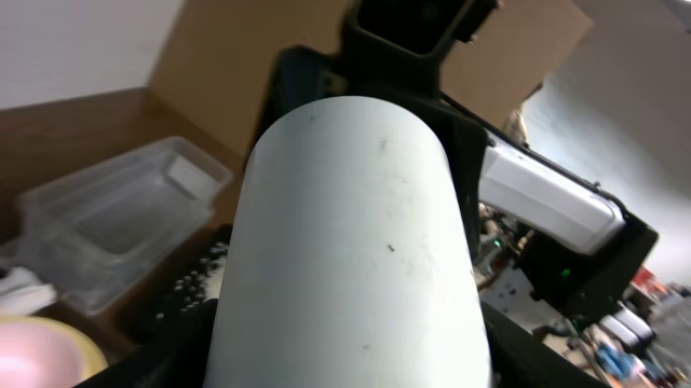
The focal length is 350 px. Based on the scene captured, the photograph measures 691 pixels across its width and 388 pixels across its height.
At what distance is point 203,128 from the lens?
954mm

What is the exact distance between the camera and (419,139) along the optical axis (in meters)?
0.100

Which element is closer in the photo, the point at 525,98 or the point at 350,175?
the point at 350,175

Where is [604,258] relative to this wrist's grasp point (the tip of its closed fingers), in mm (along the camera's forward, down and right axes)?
(243, 28, 250)

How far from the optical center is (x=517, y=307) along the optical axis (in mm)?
394

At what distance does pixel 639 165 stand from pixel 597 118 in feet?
1.919

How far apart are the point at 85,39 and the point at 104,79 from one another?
12.4 centimetres

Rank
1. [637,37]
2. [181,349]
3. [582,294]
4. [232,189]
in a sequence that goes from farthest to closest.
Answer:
[637,37]
[232,189]
[582,294]
[181,349]

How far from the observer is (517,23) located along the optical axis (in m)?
0.790

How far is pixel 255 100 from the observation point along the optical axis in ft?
3.001

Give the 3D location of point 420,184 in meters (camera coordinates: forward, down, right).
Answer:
(0.088, -0.002, 0.018)

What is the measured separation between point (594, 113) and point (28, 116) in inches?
141.18

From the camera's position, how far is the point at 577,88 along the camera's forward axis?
114.79 inches

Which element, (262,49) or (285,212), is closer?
(285,212)

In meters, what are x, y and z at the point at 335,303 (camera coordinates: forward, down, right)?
(0.066, 0.020, -0.002)

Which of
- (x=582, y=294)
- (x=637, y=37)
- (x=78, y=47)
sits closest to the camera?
(x=582, y=294)

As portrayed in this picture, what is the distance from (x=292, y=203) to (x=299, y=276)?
0.060 ft

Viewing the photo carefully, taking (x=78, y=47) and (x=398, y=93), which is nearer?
(x=398, y=93)

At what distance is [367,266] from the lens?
7.0 cm

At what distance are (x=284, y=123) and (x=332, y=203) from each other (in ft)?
0.113

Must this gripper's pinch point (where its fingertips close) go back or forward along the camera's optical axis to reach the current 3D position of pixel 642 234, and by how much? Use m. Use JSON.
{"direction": "forward", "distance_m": 0.231}

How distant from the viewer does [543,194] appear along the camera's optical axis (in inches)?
12.25

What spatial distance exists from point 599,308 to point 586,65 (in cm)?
322.6

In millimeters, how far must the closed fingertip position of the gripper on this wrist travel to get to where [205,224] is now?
643

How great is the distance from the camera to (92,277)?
44.3cm

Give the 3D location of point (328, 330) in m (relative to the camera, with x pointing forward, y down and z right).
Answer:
(0.063, 0.024, -0.004)

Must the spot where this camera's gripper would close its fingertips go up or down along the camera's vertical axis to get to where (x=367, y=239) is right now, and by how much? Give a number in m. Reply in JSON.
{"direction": "up", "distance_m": 0.024}
